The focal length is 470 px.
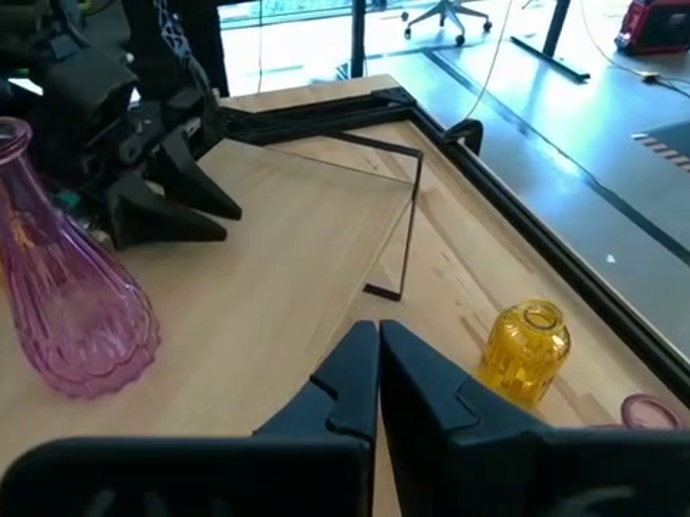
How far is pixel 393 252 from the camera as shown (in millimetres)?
556

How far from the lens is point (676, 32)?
3115 mm

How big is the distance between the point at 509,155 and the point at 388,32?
1.69 meters

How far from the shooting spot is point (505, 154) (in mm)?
2312

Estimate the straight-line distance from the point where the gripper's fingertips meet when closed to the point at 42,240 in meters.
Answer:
0.18

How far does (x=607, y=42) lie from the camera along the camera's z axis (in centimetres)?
327.8

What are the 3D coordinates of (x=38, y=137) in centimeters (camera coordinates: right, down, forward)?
(-20.4, -8.1, 30.3)

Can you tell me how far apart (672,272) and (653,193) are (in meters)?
0.51

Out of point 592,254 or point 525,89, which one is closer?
point 592,254

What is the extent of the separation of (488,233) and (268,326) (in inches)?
14.79

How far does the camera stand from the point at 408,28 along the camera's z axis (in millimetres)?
3368

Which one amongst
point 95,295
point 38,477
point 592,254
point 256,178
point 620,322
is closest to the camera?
point 38,477

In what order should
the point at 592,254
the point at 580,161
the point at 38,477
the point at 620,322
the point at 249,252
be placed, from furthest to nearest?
the point at 580,161 → the point at 592,254 → the point at 620,322 → the point at 249,252 → the point at 38,477

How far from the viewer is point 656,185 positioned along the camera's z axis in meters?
2.13

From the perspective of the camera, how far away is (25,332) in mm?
225

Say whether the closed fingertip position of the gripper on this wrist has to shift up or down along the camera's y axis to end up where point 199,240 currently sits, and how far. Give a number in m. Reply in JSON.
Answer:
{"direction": "up", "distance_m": 0.031}

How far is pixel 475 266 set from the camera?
54.2cm

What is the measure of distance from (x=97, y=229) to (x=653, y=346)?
1.610 feet

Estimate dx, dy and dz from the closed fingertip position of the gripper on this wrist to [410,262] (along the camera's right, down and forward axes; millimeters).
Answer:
(68, -14, 436)

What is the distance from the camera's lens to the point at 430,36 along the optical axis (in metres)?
3.42

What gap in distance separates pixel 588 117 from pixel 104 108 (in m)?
2.81

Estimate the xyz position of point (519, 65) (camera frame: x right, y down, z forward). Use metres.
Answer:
(1.150, -1.276, 3.092)

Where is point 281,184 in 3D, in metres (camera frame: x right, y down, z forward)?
(-0.056, -0.064, 0.404)

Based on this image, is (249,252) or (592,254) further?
(592,254)

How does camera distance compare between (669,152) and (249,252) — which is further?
(669,152)

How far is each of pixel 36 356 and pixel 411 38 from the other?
3.62m

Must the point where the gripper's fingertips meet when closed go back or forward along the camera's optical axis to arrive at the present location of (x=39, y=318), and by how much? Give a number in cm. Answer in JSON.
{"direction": "forward", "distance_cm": 11.2}
